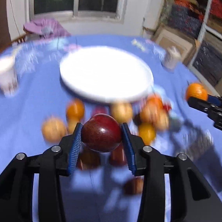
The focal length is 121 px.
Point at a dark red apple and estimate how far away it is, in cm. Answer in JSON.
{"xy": [101, 132], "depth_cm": 10.5}
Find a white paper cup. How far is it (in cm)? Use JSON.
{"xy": [5, 75], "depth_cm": 21.1}
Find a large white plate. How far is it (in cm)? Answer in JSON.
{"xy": [106, 74], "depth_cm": 35.3}
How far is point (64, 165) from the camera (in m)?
0.062
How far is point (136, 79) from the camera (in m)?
0.345
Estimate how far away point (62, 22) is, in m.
1.133
